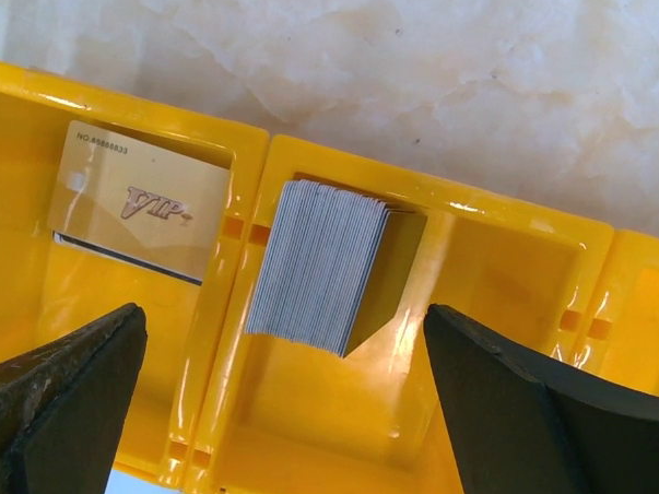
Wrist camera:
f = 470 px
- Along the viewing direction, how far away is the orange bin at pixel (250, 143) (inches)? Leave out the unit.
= 6.3
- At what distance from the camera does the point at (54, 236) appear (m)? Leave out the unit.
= 0.233
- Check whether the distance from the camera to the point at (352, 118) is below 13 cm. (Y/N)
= N
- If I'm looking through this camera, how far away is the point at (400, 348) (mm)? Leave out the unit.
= 250
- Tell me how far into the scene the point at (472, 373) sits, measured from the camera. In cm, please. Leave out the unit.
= 11.3
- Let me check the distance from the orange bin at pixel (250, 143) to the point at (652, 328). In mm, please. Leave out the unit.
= 223
